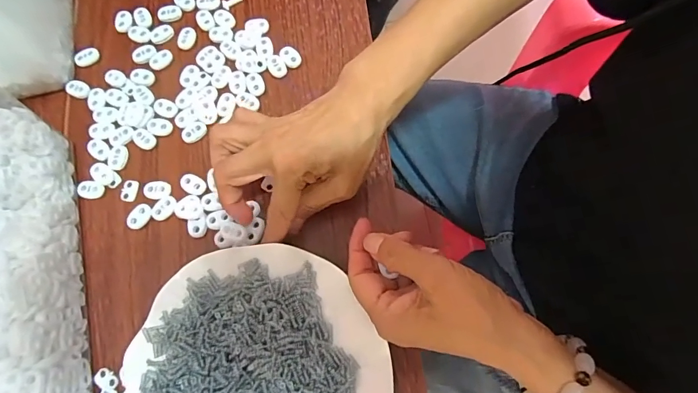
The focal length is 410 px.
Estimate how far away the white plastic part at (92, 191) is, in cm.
35.4
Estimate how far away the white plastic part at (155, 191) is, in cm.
34.8
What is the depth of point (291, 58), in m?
0.374
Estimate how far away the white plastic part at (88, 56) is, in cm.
39.2
